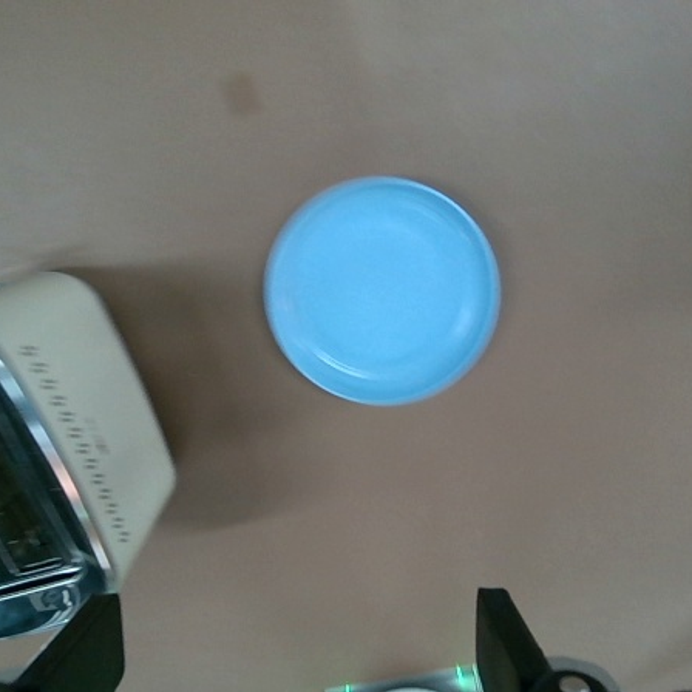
<question>Say the toaster is blown leftward. Does it drift toward the edge or the middle of the image?</question>
<answer>the edge</answer>
<question>If this photo were rotated a quarter turn anticlockwise, which part would the toaster end up in, top or bottom?</question>
<answer>bottom</answer>
